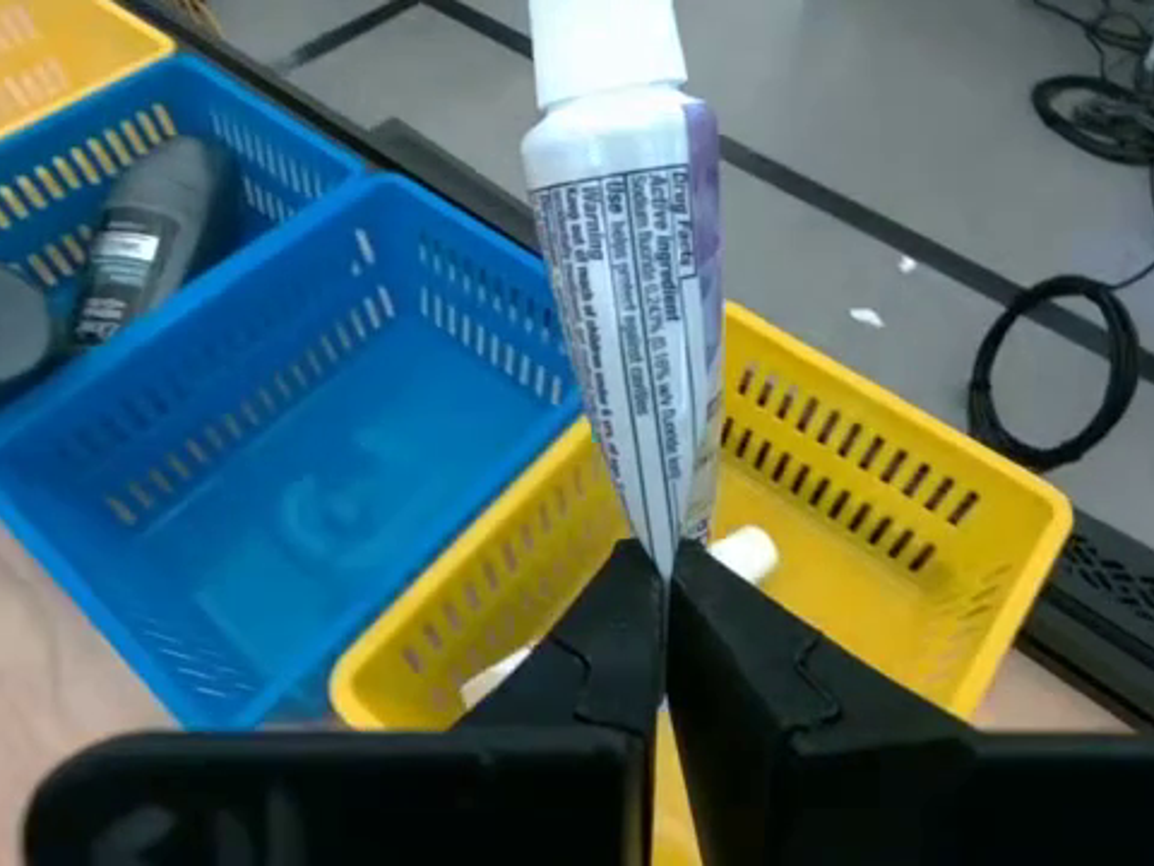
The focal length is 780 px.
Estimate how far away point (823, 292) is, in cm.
146.1
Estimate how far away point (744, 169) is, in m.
1.662
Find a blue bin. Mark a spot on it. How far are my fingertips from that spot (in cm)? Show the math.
Where the fingertips would meet: at (651, 570), depth ~ 10.9 cm
Blue bin: at (239, 477), depth ~ 26.2 cm
Forward = object depth - fingertip depth = 26.2 - 10.9 = 15.3 cm
Right of the fingertips ~ -12.5 cm
Down from the fingertips ~ -0.5 cm
Total distance = sqrt(forward**2 + right**2 + down**2) = sqrt(15.3**2 + (-12.5)**2 + (-0.5)**2) = 19.8 cm
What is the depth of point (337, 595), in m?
0.240
